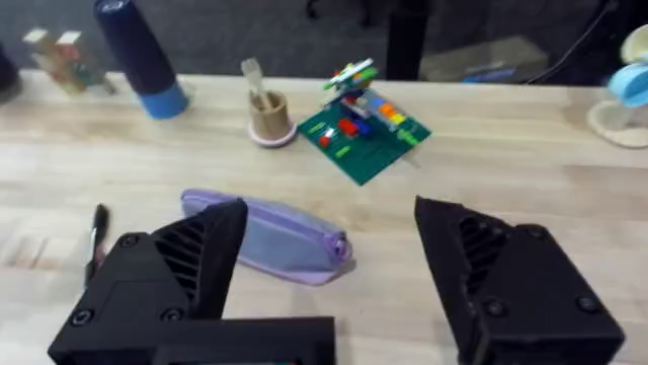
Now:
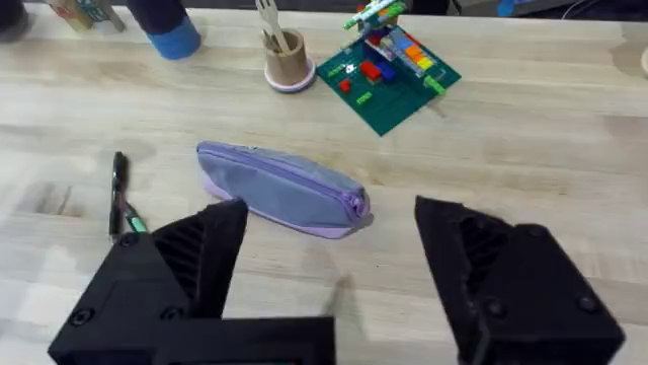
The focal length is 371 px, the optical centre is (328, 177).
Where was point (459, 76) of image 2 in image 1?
[430, 131]
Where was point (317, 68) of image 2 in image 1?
[298, 125]
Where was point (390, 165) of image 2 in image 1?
[370, 213]
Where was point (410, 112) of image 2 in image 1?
[387, 163]
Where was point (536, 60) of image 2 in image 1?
[497, 117]
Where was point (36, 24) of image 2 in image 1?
[29, 89]
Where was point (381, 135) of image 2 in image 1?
[360, 185]
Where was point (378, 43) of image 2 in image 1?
[354, 102]
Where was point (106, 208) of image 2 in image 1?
[82, 260]
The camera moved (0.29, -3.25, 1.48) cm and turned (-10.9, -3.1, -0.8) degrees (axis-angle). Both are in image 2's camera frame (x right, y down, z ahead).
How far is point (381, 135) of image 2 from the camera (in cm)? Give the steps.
In image 1: (360, 185)
Lens distortion: small
Without the rotation = (360, 185) rotated by (10.9, 3.1, 0.8) degrees = (381, 114)
Parallax in y = 114 - 135 = -21 px
Pixels from centre = 114 - 177 = -63 px
Depth = (focal length * move down - pixels from centre * move ahead) / parallax = (371 * (-3.25) - (-63) * 1.48) / (-21) = (-1205.75 - (-93.24)) / (-21) = -1112.51 / (-21) = 53.0 cm
